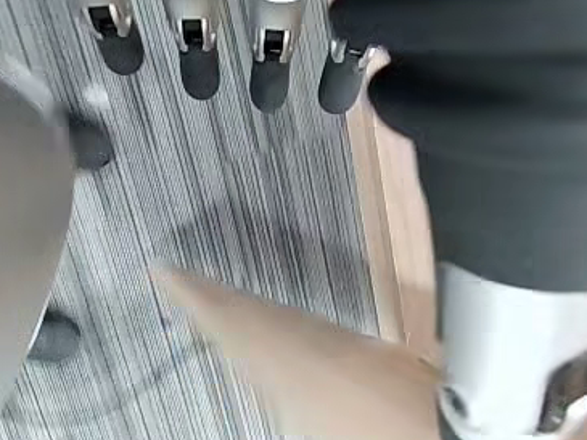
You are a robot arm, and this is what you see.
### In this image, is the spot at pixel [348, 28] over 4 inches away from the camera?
No

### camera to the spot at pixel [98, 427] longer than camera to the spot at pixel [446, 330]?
Yes

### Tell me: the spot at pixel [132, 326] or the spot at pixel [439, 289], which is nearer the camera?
The spot at pixel [439, 289]

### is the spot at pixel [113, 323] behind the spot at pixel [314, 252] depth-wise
No

